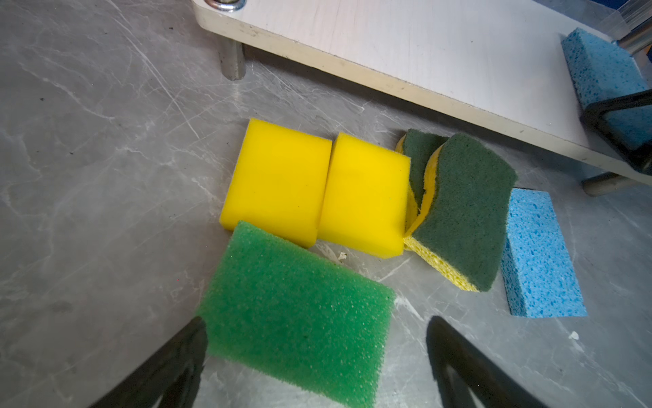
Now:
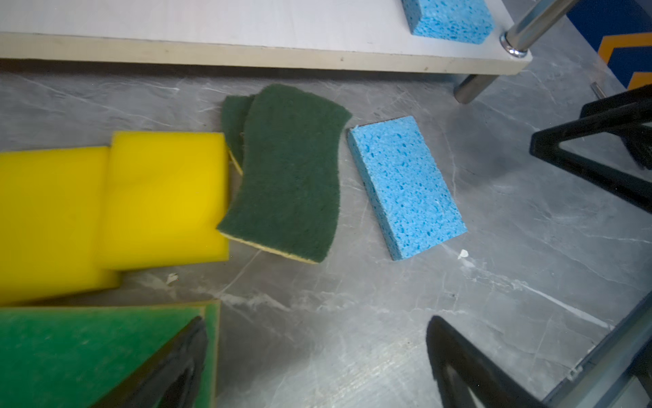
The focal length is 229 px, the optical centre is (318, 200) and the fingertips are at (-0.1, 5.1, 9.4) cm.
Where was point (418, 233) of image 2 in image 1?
[542, 299]
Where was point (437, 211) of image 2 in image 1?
[561, 287]
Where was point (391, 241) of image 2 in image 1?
[516, 297]
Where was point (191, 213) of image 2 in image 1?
[382, 213]
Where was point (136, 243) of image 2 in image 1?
[345, 221]
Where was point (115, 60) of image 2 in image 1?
[363, 84]
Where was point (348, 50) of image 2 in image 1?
[532, 126]
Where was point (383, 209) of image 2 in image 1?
[515, 266]
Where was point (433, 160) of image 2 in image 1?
[562, 238]
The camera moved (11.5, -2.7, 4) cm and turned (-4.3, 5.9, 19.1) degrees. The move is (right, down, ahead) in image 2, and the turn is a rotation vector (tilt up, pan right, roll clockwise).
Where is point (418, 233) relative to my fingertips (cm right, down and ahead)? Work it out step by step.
Same point in image 1: (542, 299)
Lens distortion: small
Corrected for the turn = (542, 299) rotated by (4.3, -5.9, -19.1) degrees = (512, 206)
Parallax in x = 512 - 418 = 94 px
Pixels from centre = 512 - 318 = 194 px
Depth = (focal length * move right - pixels from centre * move ahead) / parallax = (229 * 11.5 - 194 * 4) / 94 = (2633.5 - 776) / 94 = 1857.5 / 94 = 19.8 cm
Right of the camera = (x - centre x) * depth / focal length = (418 - 318) * 19.8 / 229 = 8.6 cm
Down from the camera = (y - centre y) * depth / focal length = (233 - 200) * 19.8 / 229 = 2.9 cm
Offset = (right, down, depth) - fingertips = (8.6, 2.9, 19.8) - (-0.1, 5.1, 9.4) = (8.7, -2.2, 10.4) cm
Is that point where the fingertips would close? no
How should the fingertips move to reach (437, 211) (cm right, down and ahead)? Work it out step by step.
Same point in image 1: (561, 287)
Lens distortion: small
Corrected for the turn = (561, 287) rotated by (4.3, -5.9, -19.1) degrees = (524, 190)
Parallax in x = 524 - 437 = 87 px
Pixels from centre = 524 - 318 = 206 px
Depth = (focal length * move right - pixels from centre * move ahead) / parallax = (229 * 11.5 - 206 * 4) / 87 = (2633.5 - 824) / 87 = 1809.5 / 87 = 20.8 cm
Right of the camera = (x - centre x) * depth / focal length = (437 - 318) * 20.8 / 229 = 10.8 cm
Down from the camera = (y - centre y) * depth / focal length = (211 - 200) * 20.8 / 229 = 1.0 cm
Offset = (right, down, depth) - fingertips = (10.8, 1.0, 20.8) - (-0.1, 5.1, 9.4) = (10.9, -4.1, 11.4) cm
Is that point where the fingertips would close? no
